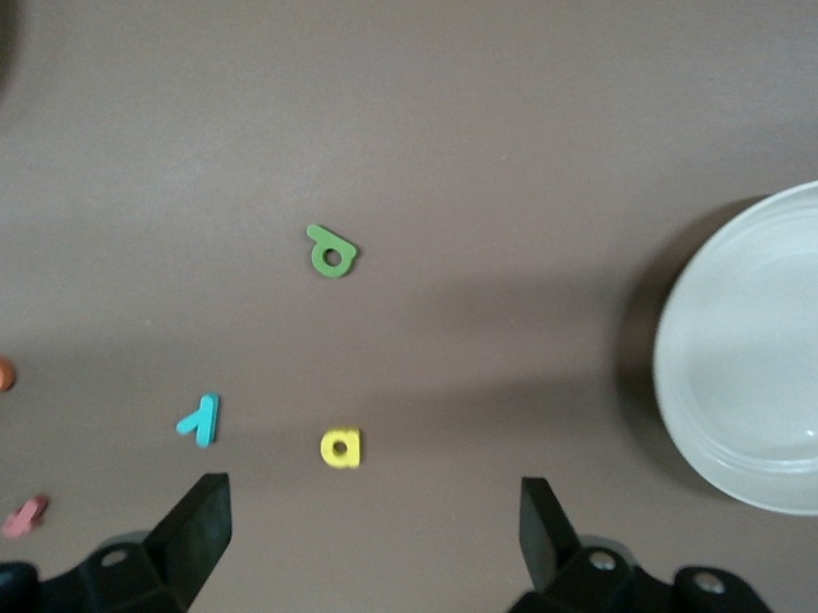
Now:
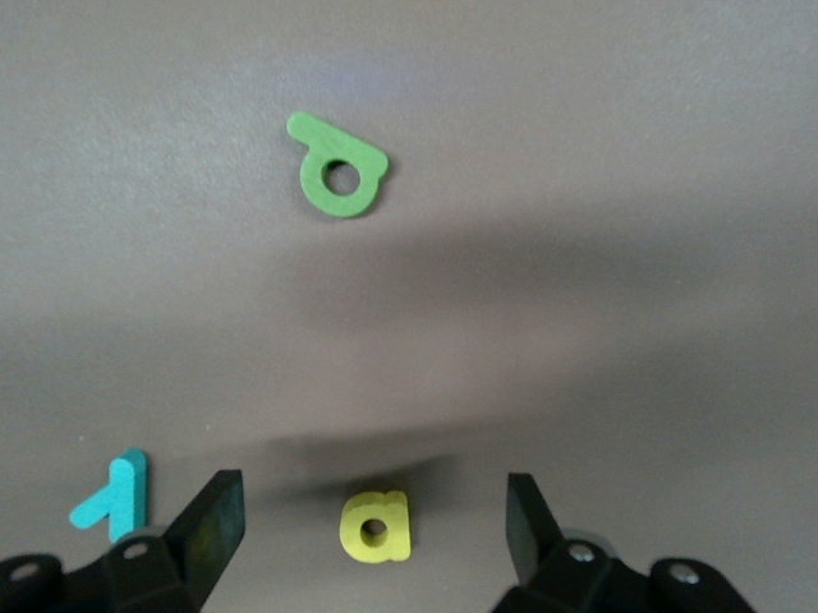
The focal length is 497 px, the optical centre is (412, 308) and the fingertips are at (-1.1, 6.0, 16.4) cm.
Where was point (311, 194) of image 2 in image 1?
[316, 265]
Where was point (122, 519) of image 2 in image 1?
[205, 428]
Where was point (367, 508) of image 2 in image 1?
[336, 434]
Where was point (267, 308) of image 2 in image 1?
[290, 322]
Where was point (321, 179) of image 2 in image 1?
[322, 257]
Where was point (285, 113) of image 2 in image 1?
[306, 223]
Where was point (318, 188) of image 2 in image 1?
[320, 262]
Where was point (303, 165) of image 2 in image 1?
[313, 250]
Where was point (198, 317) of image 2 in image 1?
[253, 324]
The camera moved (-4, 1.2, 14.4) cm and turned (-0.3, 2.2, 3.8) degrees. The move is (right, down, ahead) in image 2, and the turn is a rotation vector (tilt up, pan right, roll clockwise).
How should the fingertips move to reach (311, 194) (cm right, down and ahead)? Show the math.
Match in image 1: (316, 265)
Lens distortion: small
Without the rotation = (316, 265) rotated by (0.3, -2.2, -3.8) degrees = (293, 269)
Shift in y = 269 - 194 = 75 px
Pixels from centre = 269 - 308 = -39 px
Depth = (focal length * move down - pixels from centre * move ahead) / shift = (497 * 1.2 - (-39) * 14.4) / 75 = (596.4 - (-561.6)) / 75 = 1158 / 75 = 15.4 cm
Right of the camera = (x - centre x) * depth / focal length = (311 - 412) * 15.4 / 497 = -3.1 cm
Down from the camera = (y - centre y) * depth / focal length = (194 - 308) * 15.4 / 497 = -3.5 cm
From the fingertips = (right, down, depth) - fingertips = (-3.1, -3.5, 15.4) - (-1.1, 6.0, 16.4) = (-2.0, -9.5, -1.0) cm
Between the fingers? no
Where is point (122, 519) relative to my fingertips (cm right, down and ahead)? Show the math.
Match in image 1: (205, 428)
Lens distortion: small
Without the rotation = (205, 428) rotated by (0.3, -2.2, -3.8) degrees = (191, 442)
Shift in y = 442 - 519 = -77 px
Pixels from centre = 442 - 308 = 134 px
Depth = (focal length * move down - pixels from centre * move ahead) / shift = (497 * 1.2 - 134 * 14.4) / (-77) = (596.4 - 1929.6) / (-77) = -1333.2 / (-77) = 17.3 cm
Right of the camera ~ -10.2 cm
Down from the camera ~ 7.5 cm
From the fingertips = (right, down, depth) - fingertips = (-10.2, 7.5, 17.3) - (-1.1, 6.0, 16.4) = (-9.1, 1.5, 0.9) cm
Between the fingers? no
